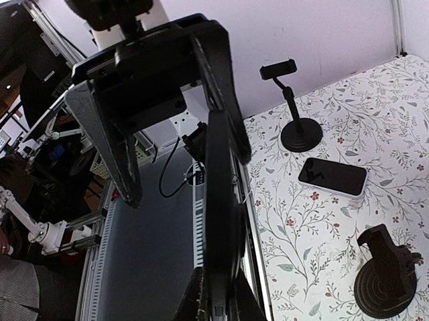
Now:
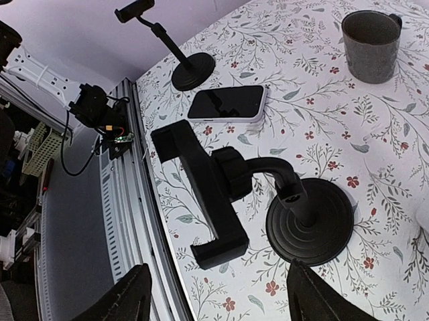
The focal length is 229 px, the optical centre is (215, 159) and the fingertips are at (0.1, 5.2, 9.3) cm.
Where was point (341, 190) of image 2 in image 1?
[411, 266]
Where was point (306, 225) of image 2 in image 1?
[387, 288]
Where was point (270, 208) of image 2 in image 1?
[361, 272]
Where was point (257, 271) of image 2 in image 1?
[339, 318]
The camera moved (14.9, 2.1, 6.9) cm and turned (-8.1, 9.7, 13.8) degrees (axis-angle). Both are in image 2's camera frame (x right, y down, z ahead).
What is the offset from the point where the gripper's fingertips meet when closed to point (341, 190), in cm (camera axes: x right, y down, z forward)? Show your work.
In image 1: (411, 266)
Lens distortion: too large to triangulate
Depth by eye ≈ 24.9 cm
Right of the camera ≈ 15.4 cm
Down from the camera ≈ 3.9 cm
Offset = (right, down, depth) - fingertips = (15.4, 3.9, 24.9) - (0.1, 5.2, 9.3) = (15.3, -1.3, 15.6) cm
Between the fingers? no
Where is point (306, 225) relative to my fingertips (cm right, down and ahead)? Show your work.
In image 1: (387, 288)
Lens distortion: too large to triangulate
Depth by eye ≈ 23.9 cm
Right of the camera ≈ 10.4 cm
Down from the camera ≈ 7.5 cm
Offset = (right, down, depth) - fingertips = (10.4, 7.5, 23.9) - (0.1, 5.2, 9.3) = (10.3, 2.3, 14.6) cm
Between the fingers? no
